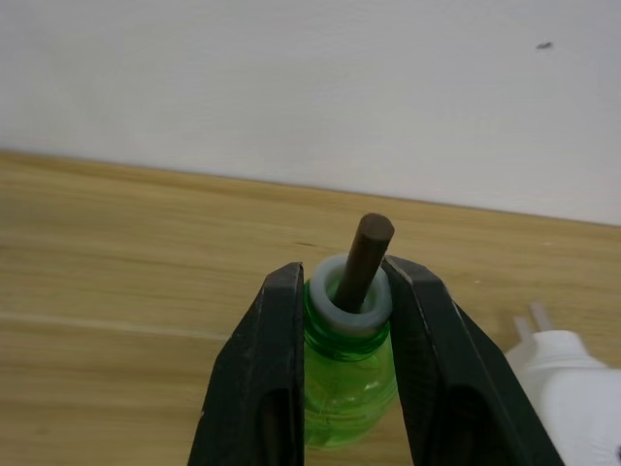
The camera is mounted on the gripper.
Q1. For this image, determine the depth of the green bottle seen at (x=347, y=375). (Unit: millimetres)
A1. 95 mm

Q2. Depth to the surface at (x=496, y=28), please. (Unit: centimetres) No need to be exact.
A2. 21 cm

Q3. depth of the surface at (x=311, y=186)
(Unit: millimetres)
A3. 290 mm

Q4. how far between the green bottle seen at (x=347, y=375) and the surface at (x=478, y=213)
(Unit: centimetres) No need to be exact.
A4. 22 cm

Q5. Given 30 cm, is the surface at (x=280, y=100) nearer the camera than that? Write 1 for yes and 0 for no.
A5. 1

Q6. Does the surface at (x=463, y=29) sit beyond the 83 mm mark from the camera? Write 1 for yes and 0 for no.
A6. 1

